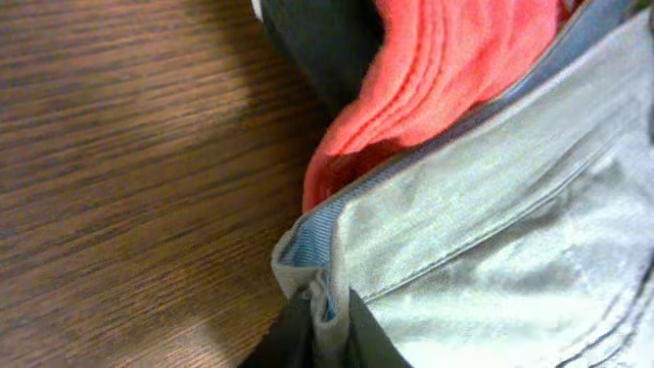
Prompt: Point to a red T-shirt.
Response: (429, 71)

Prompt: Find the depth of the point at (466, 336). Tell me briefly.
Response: 137 millimetres, roughly.

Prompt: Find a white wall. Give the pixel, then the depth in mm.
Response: I don't see any white wall in this image.

